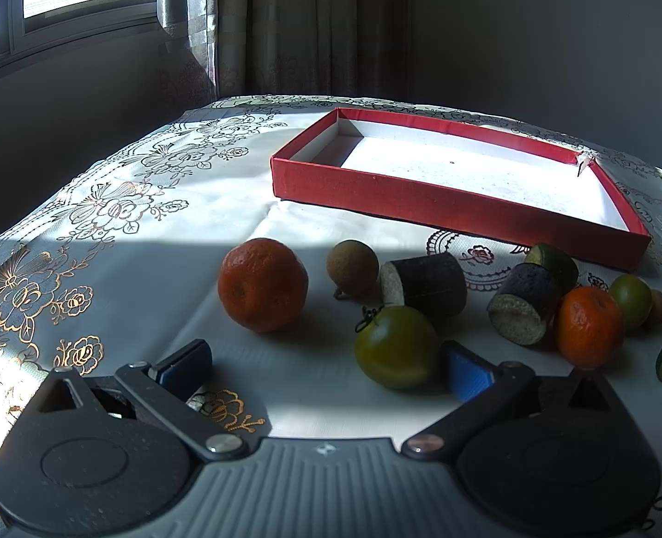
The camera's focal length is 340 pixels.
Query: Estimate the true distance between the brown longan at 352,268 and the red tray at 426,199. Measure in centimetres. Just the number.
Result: 9
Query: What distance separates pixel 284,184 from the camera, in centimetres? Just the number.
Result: 26
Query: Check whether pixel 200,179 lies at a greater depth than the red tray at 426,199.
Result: yes
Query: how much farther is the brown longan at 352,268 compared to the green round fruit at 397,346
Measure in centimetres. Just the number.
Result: 5
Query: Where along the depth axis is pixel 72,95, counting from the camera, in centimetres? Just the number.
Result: 52
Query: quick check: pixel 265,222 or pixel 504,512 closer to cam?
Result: pixel 504,512
